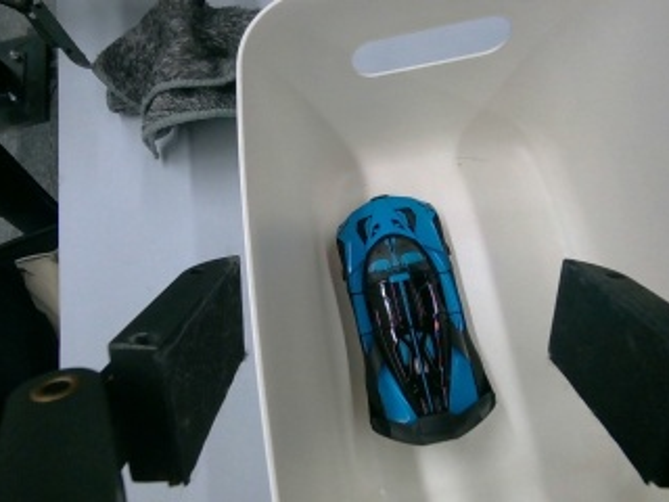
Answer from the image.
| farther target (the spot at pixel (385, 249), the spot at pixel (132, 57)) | The spot at pixel (132, 57) |
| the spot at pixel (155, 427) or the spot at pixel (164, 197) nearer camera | The spot at pixel (155, 427) |
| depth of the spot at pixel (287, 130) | 0.242 m |
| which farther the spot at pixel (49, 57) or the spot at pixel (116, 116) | The spot at pixel (49, 57) |
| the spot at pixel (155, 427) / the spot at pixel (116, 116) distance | 0.369 m |
